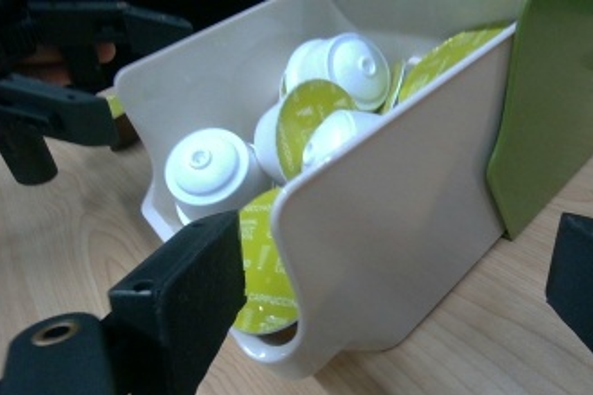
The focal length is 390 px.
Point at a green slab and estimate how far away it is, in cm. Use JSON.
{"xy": [577, 38], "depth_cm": 15.2}
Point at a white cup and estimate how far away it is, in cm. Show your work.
Location: (217, 179)
Edge pixels: (168, 188), (253, 155)
Apparent size = sqrt((253 - 168)^2 + (188 - 155)^2) = 91 px
Actual size ≈ 3.9 cm
Distance = focal length * actual size / apparent size = 390 * 3.9 / 91 = 16.7 cm
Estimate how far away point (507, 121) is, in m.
0.142
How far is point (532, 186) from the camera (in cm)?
18.9
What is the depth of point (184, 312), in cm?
6.6
